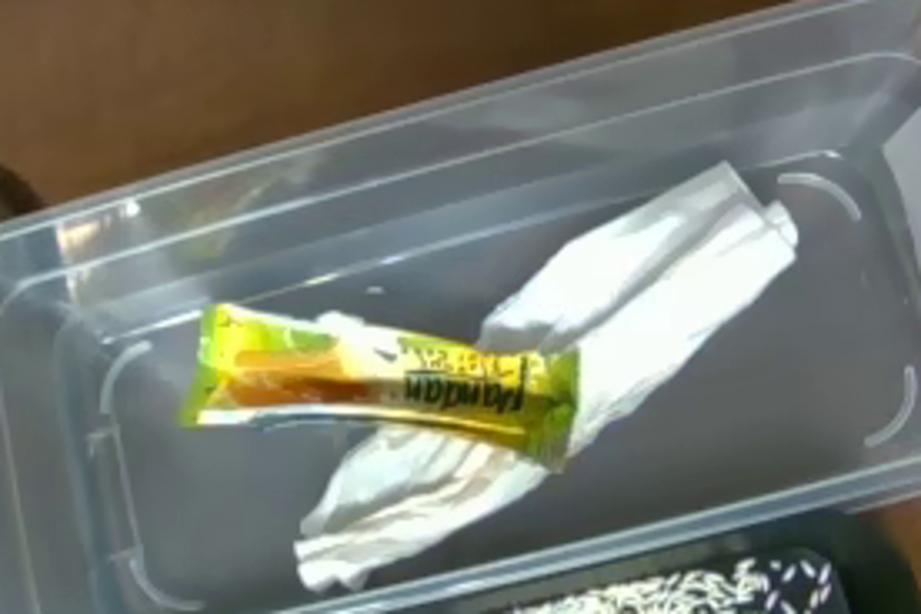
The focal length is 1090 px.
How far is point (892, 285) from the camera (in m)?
0.366
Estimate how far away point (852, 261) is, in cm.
37.0
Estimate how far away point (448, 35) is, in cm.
41.5
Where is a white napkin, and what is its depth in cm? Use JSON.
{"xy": [649, 285], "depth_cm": 36.4}
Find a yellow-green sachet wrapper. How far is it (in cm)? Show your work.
Location: (291, 372)
Opposite edges: (199, 364), (574, 406)
Apparent size = sqrt((574 - 199)^2 + (406 - 364)^2) = 377 px
Physical size ≈ 12.8 cm
Depth = focal length * physical size / apparent size = 1090 * 12.8 / 377 = 37.0 cm
